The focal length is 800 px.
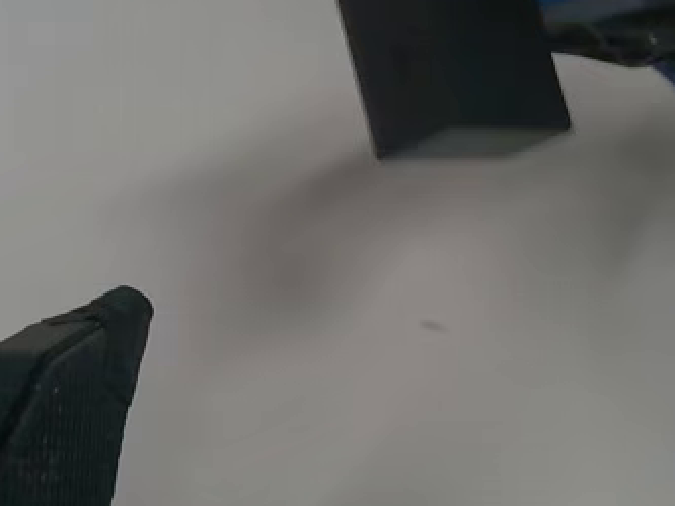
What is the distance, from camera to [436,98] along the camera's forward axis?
14.3 centimetres

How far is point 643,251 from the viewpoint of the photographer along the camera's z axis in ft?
0.960

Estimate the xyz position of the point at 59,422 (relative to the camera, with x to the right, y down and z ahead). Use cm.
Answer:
(-2.6, 1.6, 7.5)

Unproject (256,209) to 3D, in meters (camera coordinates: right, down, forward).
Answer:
(-0.023, -0.013, 0.232)

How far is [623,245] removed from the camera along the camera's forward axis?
0.950 feet

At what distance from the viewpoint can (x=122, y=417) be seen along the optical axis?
0.094m

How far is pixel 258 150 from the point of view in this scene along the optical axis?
248 mm

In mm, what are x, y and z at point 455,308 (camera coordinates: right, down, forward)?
(35, 16, 235)

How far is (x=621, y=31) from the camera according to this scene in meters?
0.193

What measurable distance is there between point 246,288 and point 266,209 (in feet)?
0.105

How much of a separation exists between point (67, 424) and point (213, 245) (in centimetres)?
14.1

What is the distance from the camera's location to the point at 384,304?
226 mm

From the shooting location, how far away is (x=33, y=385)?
0.071 m

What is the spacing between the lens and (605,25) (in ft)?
0.621
